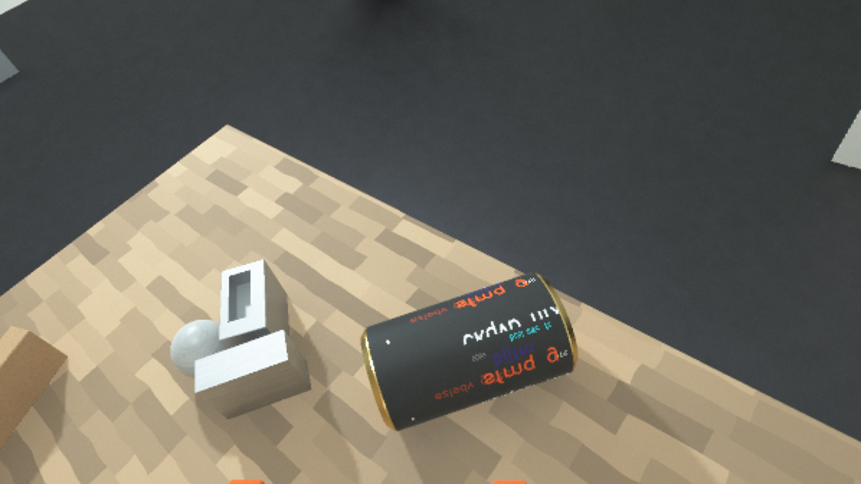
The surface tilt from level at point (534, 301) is 3°.
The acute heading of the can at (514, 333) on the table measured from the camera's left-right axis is 17°.
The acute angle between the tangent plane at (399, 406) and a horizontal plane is 61°.
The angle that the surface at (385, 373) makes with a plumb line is 66°.
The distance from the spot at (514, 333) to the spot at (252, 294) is 0.19 m.
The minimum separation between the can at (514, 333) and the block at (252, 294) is 0.07 m.
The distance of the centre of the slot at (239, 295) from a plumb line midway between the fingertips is 0.22 m.
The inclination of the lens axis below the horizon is 51°.
